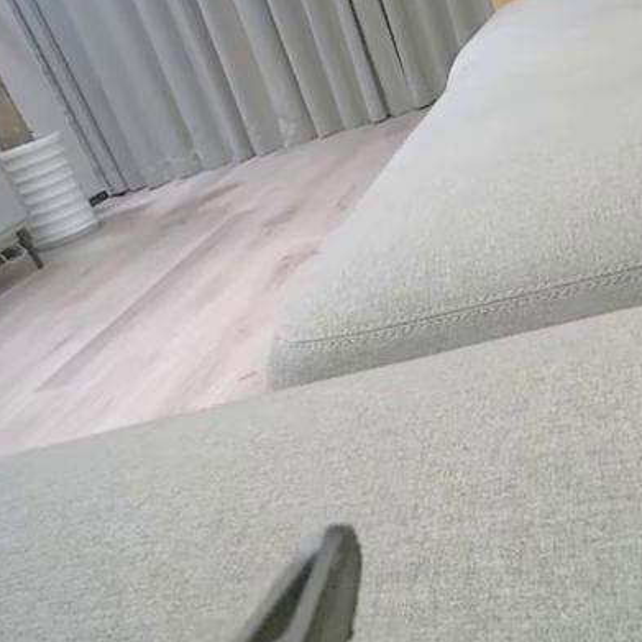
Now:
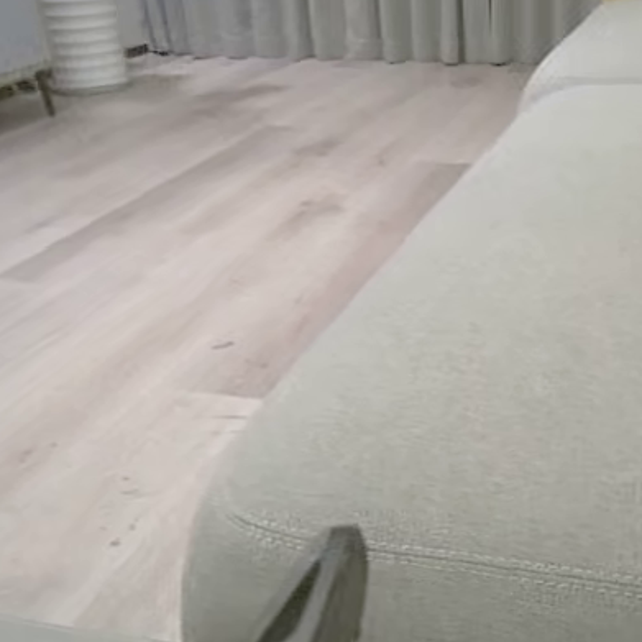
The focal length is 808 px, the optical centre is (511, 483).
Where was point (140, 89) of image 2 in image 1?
[111, 225]
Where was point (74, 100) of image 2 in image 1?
[56, 251]
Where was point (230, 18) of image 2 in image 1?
[172, 143]
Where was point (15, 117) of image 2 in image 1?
[9, 278]
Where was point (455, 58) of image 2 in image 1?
[382, 115]
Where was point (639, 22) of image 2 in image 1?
[531, 5]
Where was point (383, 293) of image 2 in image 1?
[367, 198]
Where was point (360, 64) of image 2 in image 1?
[299, 147]
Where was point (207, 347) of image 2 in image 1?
[235, 379]
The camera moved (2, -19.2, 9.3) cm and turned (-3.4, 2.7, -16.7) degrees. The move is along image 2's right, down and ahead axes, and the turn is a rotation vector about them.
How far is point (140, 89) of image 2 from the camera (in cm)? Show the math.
Same point in image 1: (111, 225)
Lens distortion: small
Corrected for the turn = (111, 225) rotated by (3.4, -2.7, 16.7) degrees = (156, 49)
Parallax in y = 49 − 89 = -40 px
Pixels from centre = 49 − 483 = -434 px
Depth = (focal length × move down − pixels from centre × move ahead) ÷ parallax = (808 × (-19.2) − (-434) × 9.3) ÷ (-40) = (-15513.6 − (-4036.2)) ÷ (-40) = -11477.4 ÷ (-40) = 286.9 cm
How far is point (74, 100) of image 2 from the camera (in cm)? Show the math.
Same point in image 1: (56, 251)
Lens distortion: small
Corrected for the turn = (56, 251) rotated by (3.4, -2.7, 16.7) degrees = (92, 58)
Parallax in y = 58 − 100 = -42 px
Pixels from centre = 58 − 483 = -425 px
Depth = (focal length × move down − pixels from centre × move ahead) ÷ parallax = (808 × (-19.2) − (-425) × 9.3) ÷ (-42) = (-15513.6 − (-3952.5)) ÷ (-42) = -11561.1 ÷ (-42) = 275.3 cm
